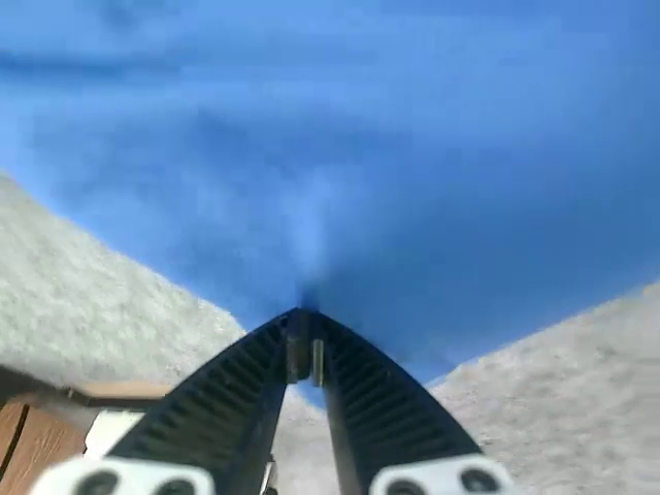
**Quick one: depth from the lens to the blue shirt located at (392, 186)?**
12.7 cm

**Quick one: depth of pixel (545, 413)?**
18.3 cm

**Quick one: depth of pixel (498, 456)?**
21.4 cm

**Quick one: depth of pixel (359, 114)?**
11.7 cm

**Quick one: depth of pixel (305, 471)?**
26.5 cm

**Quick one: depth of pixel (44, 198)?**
14.7 cm

